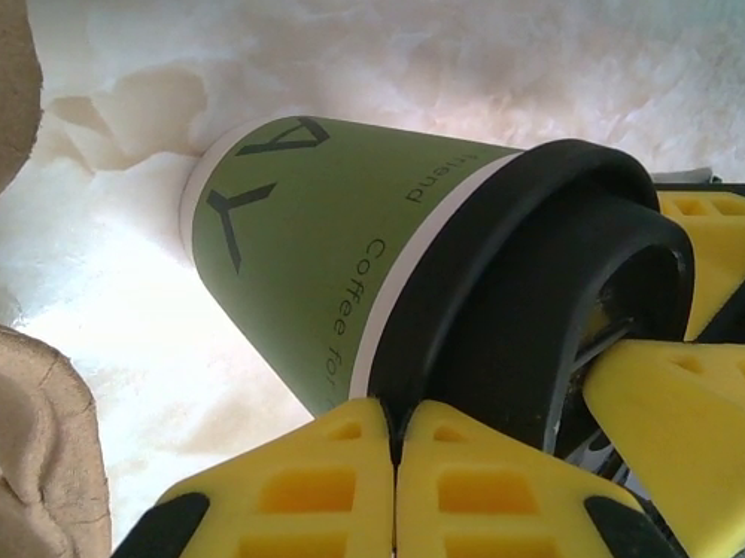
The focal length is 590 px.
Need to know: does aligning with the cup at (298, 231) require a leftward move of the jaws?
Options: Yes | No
Yes
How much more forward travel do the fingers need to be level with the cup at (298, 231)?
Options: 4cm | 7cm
4cm
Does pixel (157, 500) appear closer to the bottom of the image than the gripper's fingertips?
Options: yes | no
yes
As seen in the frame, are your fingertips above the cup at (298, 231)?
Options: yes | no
no
